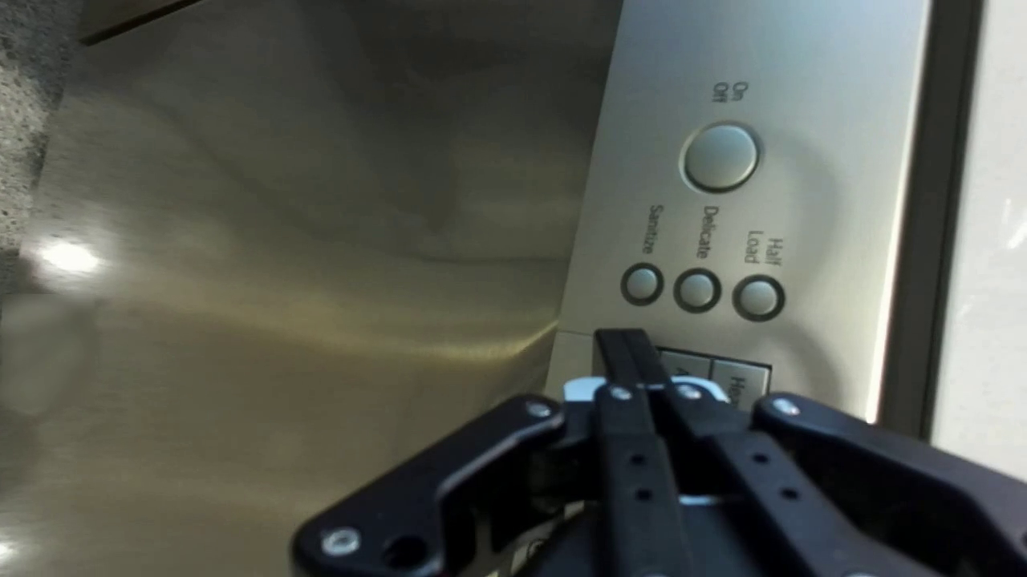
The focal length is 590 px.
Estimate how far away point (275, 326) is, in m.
0.328
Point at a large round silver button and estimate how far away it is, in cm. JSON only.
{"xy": [720, 157], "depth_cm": 17.9}
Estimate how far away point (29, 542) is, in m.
0.469
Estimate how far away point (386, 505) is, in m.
0.092
